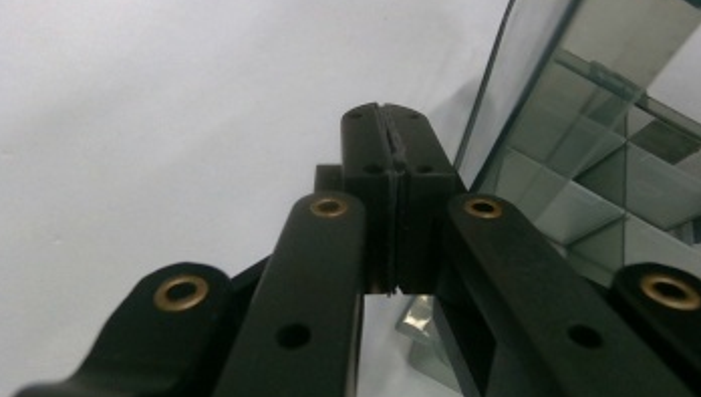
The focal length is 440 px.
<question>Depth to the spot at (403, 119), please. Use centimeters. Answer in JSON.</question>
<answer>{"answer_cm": 11.6}</answer>
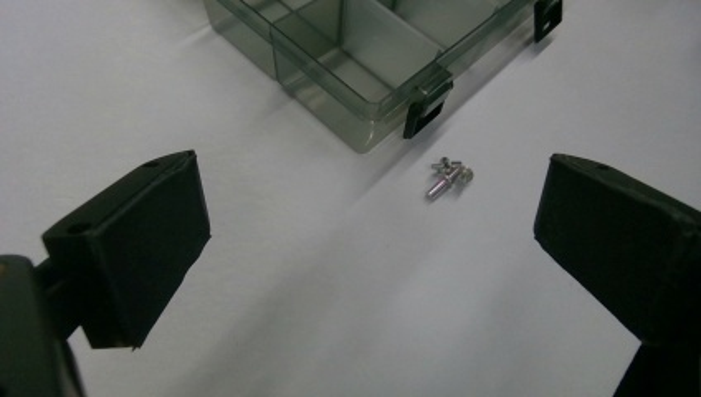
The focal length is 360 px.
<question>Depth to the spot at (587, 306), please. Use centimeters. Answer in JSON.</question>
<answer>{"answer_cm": 15.9}</answer>
